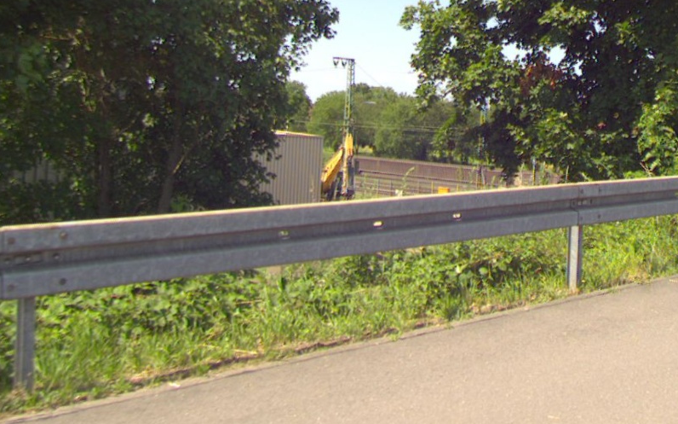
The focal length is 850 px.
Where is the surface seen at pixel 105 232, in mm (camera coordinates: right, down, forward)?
(-2545, 189, 9611)

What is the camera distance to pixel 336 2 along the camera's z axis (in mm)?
9650

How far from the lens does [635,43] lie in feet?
49.3

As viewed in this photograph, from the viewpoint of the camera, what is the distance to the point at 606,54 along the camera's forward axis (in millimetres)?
15920

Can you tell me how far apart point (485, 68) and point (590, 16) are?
236cm

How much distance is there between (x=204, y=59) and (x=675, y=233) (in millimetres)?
4830

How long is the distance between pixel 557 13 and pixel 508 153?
368cm

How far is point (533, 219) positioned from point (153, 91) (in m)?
4.61

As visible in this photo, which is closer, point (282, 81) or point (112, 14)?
point (112, 14)

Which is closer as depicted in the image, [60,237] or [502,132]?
[60,237]

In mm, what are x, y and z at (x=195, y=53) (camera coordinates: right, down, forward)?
(-1312, -1411, 7805)

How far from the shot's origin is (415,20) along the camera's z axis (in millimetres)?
16495

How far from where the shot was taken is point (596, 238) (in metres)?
7.72

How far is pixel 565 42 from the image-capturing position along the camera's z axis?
46.6 ft

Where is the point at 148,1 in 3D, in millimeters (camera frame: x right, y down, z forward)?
(-1795, -1923, 7996)

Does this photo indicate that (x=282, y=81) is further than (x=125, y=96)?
No

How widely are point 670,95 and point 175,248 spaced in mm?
30283

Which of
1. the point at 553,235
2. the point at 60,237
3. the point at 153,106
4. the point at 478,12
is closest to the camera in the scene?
the point at 553,235

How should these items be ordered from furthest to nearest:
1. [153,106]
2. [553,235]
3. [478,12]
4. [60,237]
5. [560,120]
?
[478,12]
[560,120]
[153,106]
[60,237]
[553,235]

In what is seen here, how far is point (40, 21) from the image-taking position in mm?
7453

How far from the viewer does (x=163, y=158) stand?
939 centimetres

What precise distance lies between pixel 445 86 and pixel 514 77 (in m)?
1.38

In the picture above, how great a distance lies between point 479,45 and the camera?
1668 cm
